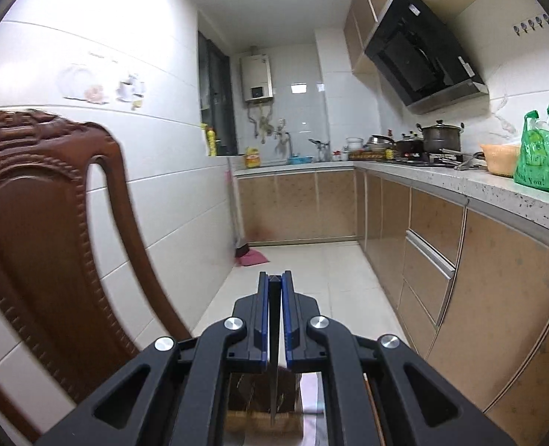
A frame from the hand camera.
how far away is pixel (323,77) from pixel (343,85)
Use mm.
approximately 221 mm
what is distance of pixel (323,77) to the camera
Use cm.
approximately 198.0 cm
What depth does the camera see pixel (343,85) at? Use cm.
approximately 196.6 cm
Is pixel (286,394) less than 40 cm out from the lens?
yes
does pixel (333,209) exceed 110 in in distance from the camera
no
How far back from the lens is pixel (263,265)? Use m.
approximately 1.966 m
